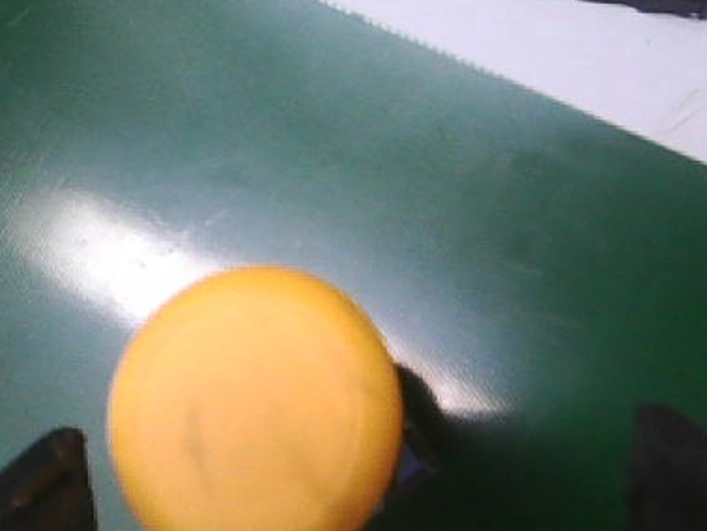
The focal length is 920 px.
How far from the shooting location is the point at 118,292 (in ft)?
0.65

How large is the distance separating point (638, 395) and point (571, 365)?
1.4 centimetres

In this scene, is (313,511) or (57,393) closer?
(313,511)

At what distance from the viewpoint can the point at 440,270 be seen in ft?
0.62

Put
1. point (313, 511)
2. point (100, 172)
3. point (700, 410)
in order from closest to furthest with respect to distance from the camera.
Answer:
point (313, 511), point (700, 410), point (100, 172)

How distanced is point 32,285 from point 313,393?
110 millimetres

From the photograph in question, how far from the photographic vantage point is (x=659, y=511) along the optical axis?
105 millimetres

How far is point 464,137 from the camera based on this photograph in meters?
0.20

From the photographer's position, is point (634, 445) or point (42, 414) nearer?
point (634, 445)

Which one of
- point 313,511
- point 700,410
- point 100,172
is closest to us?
point 313,511

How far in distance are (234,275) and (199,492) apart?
2.7 centimetres

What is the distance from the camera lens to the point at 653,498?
0.351 feet

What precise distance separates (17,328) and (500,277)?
103 millimetres

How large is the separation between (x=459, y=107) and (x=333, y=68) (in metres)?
0.03

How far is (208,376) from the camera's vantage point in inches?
4.49

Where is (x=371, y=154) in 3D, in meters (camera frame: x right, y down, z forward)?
(0.004, -0.024, 0.197)

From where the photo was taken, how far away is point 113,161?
20.4 cm

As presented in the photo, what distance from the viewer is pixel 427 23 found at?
0.915ft

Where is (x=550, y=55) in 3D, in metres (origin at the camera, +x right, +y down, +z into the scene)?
(0.059, -0.062, 0.272)

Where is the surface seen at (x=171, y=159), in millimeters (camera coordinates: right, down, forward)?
(-40, -23, 202)

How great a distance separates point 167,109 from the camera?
0.20 meters

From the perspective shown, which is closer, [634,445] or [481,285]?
[634,445]

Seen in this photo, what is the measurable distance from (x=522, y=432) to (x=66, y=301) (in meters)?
0.10
